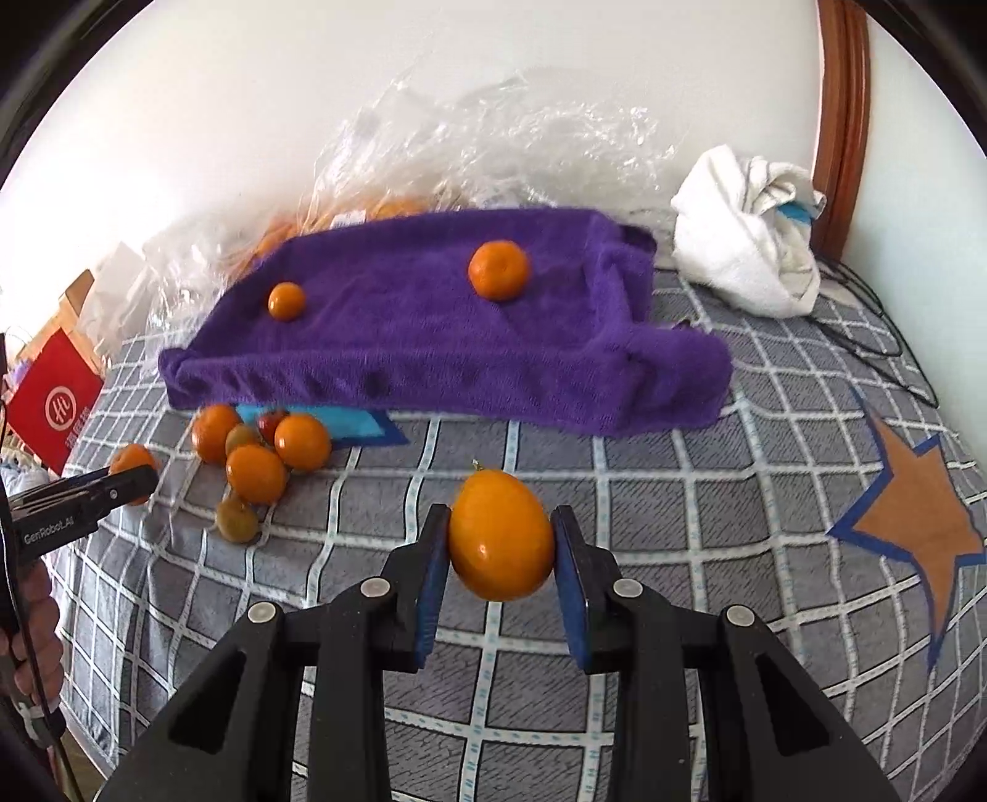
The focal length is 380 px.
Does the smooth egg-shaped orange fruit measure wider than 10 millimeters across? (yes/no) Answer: yes
